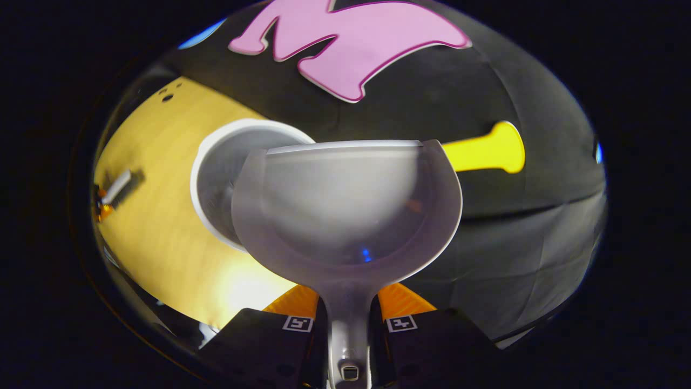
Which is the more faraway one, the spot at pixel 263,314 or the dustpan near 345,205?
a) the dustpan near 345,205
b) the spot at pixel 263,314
a) the dustpan near 345,205
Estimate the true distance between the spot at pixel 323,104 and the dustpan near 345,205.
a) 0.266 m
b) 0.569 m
a) 0.266 m
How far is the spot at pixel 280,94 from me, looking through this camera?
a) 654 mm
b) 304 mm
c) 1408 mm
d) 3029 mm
b) 304 mm
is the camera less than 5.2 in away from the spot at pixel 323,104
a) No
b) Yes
a) No
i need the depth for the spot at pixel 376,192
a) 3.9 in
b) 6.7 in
b) 6.7 in
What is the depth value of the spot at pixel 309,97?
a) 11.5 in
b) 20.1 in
a) 11.5 in
